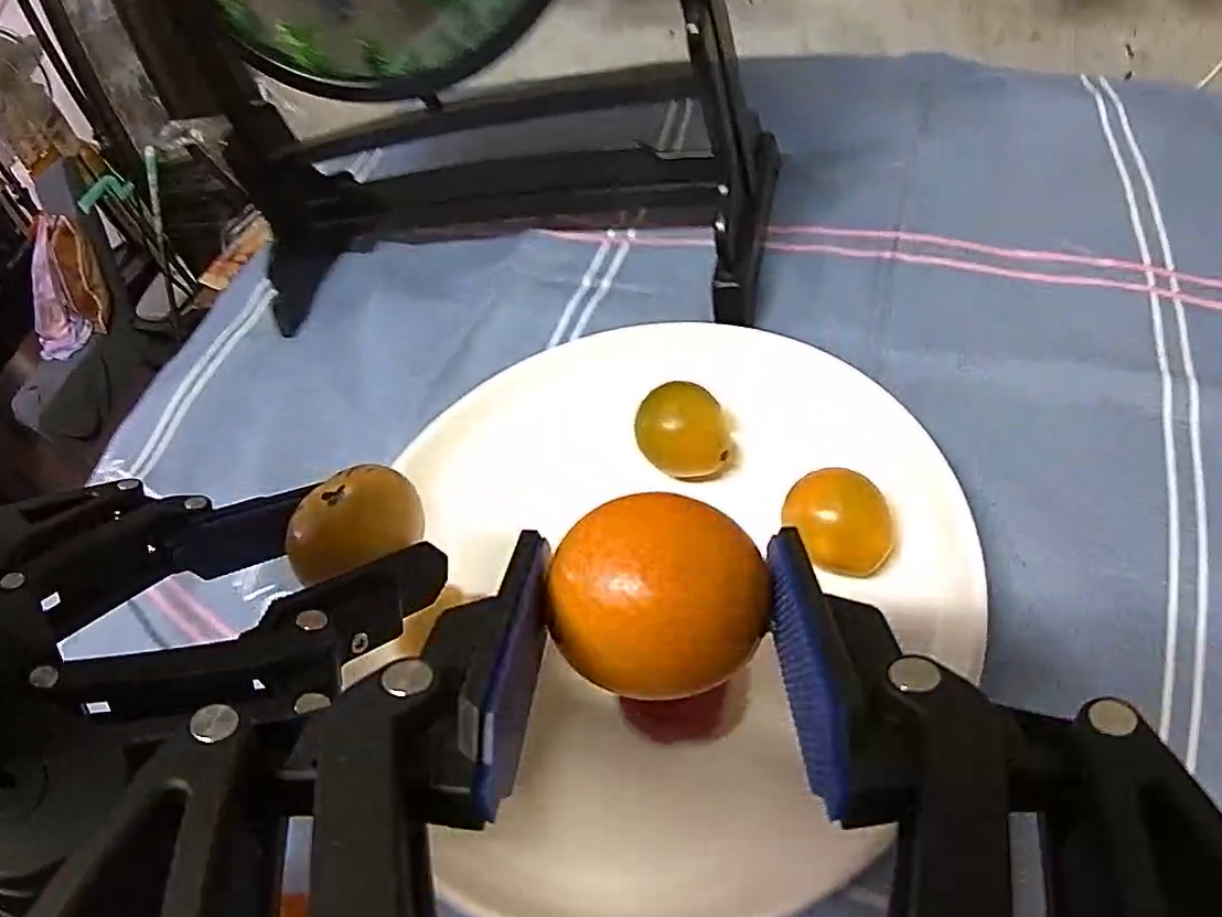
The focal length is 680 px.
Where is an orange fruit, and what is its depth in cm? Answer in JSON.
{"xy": [657, 579], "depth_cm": 10.0}
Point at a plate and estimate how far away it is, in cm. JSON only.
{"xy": [620, 843], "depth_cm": 19.4}
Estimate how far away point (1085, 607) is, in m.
0.200
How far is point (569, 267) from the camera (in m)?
0.403
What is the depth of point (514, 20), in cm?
30.5
